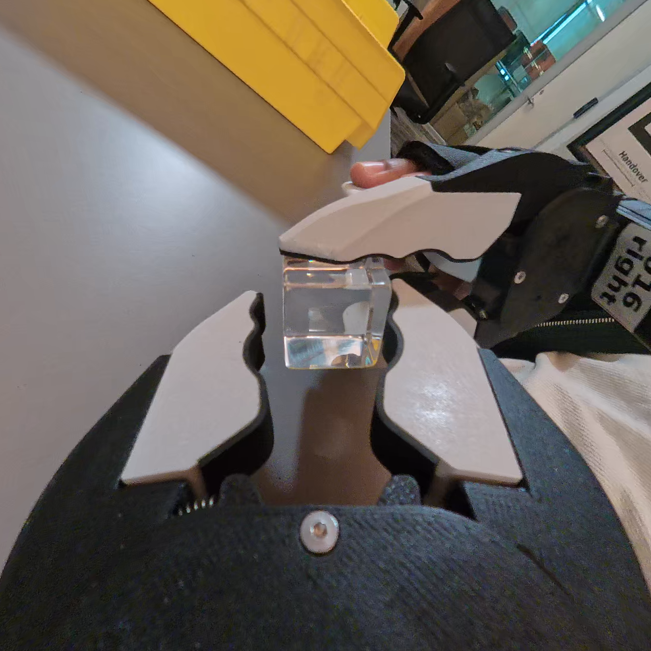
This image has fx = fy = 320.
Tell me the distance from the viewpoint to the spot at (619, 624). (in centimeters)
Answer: ~4.6 centimeters
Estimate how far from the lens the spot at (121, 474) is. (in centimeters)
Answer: ~6.3 centimeters
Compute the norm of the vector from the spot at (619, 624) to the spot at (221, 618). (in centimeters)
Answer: ~5.4 centimeters
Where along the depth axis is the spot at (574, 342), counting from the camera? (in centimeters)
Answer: ~31.5 centimeters
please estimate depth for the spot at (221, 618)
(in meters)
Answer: ~0.043 meters
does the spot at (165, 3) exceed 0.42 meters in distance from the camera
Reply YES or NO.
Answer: NO
